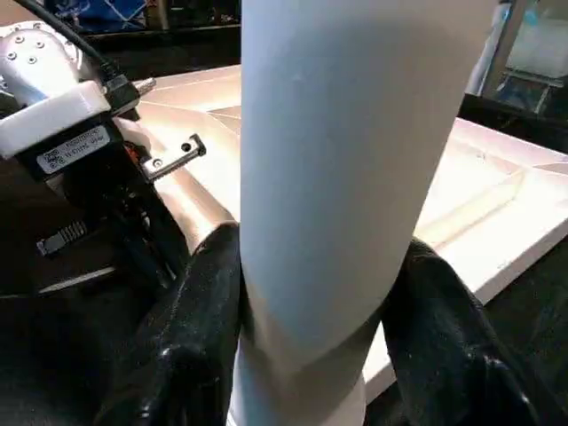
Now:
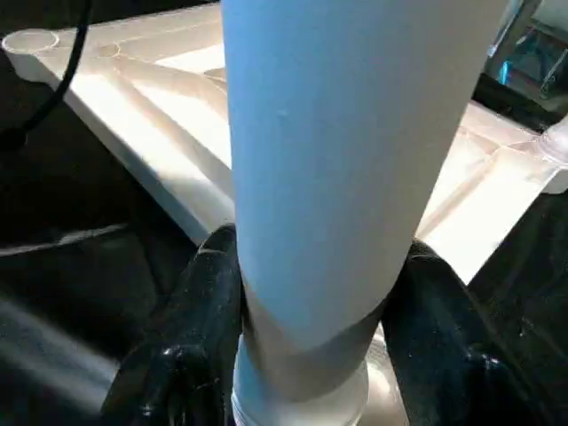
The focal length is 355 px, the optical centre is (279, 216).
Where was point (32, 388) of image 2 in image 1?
out of view
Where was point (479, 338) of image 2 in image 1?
on the gripper
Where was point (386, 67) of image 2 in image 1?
out of view
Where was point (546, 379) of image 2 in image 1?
out of view
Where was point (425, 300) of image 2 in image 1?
on the gripper
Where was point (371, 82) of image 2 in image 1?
out of view
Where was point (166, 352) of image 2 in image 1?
on the gripper
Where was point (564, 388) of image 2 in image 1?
out of view
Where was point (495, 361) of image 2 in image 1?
on the gripper
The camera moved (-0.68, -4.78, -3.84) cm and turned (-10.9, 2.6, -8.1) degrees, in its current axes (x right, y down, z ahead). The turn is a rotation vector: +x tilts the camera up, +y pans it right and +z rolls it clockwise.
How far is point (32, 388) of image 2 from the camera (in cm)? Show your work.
In image 1: out of view, so can't triangulate
Estimated depth ≈ 18.3 cm
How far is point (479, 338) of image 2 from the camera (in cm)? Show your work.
In image 1: it moves with the camera, so can't triangulate
Estimated depth ≈ 6.3 cm
